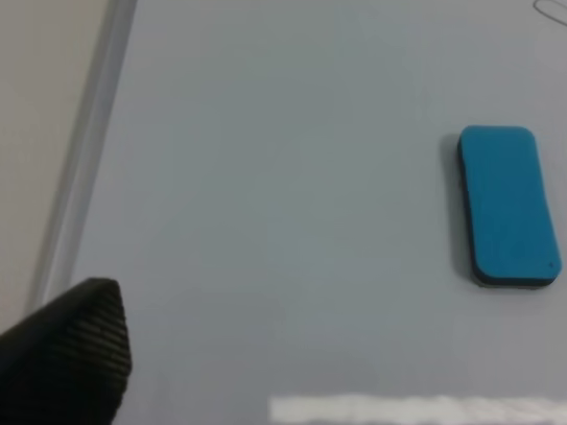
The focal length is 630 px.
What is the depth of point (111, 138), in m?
0.43
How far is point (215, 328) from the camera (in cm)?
36.9
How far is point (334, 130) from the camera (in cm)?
45.0
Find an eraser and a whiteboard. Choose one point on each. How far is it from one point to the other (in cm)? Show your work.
Eraser: at (512, 232), depth ≈ 39.8 cm
Whiteboard: at (275, 223), depth ≈ 40.9 cm
Offset across the image ≈ 15.0 cm
Depth offset = 40.9 − 39.8 = 1.1 cm
Distance = √(offset across the image² + depth offset²) = √(15.0² + 1.1²) = 15.0 cm
